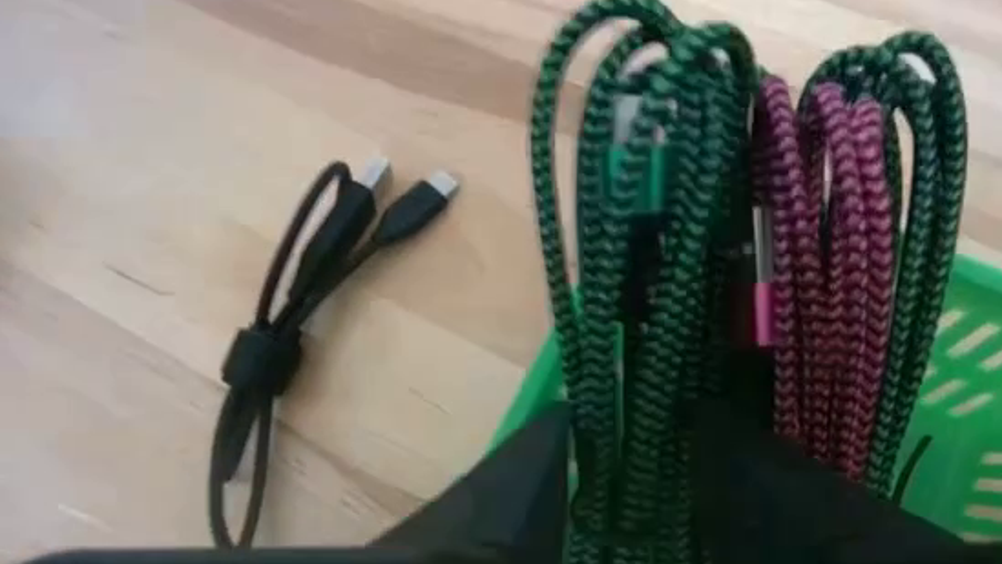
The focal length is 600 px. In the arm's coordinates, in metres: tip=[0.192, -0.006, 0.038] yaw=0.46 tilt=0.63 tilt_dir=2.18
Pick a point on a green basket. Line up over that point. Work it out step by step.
Green basket: pixel (995, 402)
Spot straight below the gripper: (636, 423)
Offset right in the picture ≈ 0.082 m
Offset up in the picture ≈ 0.007 m
Picture right, in the arm's axes = (cos(yaw), sin(yaw)) = (cos(0.46), sin(0.46)) = (0.896, 0.444)
Picture up, in the arm's axes = (-sin(yaw), cos(yaw)) = (-0.444, 0.896)
Move = offset right × picture right + offset up × picture up = 0.082 × (0.896, 0.444) + 0.007 × (-0.444, 0.896) = (0.070, 0.043) m
Target = tip + move = (0.192, -0.006) + (0.070, 0.043) = (0.262, 0.037) m
Length of the move = √(0.070² + 0.043²) = 0.082 m
Lined up to begin with (within 0.02 m)? 0.082 ≥ 0.02, so no
